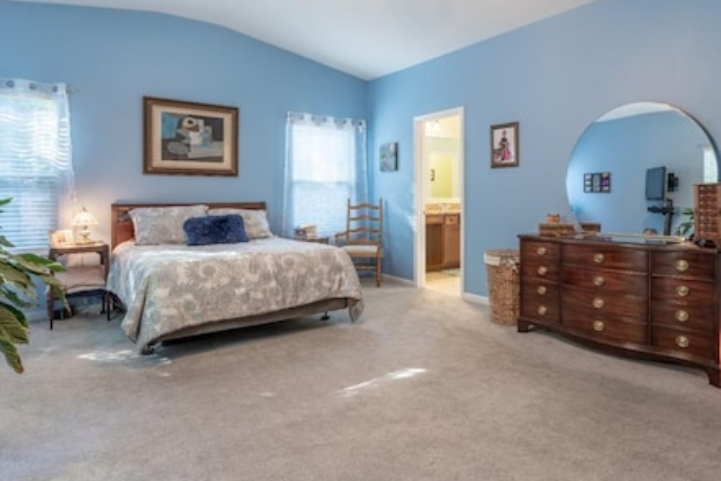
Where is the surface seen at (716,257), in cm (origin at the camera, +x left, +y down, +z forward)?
(-209, 10, 270)

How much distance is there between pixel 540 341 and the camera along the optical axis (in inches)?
145

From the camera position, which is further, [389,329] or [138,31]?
[138,31]

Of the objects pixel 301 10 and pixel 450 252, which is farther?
pixel 450 252

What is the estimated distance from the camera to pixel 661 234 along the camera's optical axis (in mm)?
3400

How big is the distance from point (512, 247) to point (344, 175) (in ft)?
8.64

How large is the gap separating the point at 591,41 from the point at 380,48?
2.36m

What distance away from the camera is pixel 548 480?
192cm

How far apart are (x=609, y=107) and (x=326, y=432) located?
3203 mm

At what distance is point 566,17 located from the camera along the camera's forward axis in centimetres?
394

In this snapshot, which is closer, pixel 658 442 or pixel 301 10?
pixel 658 442

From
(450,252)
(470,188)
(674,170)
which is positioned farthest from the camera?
(450,252)

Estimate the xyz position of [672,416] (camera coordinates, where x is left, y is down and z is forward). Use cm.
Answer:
(-159, 89, 240)

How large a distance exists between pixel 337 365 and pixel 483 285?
222 centimetres

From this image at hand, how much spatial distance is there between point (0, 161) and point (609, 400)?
5.26 meters

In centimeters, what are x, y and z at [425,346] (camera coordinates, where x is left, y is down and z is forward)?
(-50, 77, 364)

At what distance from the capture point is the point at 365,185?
661cm

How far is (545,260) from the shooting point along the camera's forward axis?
366 cm

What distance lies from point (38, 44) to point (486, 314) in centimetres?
489

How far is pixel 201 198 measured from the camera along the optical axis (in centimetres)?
562

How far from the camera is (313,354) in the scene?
3530 millimetres

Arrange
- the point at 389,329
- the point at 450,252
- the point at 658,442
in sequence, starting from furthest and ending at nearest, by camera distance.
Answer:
the point at 450,252, the point at 389,329, the point at 658,442

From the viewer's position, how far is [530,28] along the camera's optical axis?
4257 millimetres
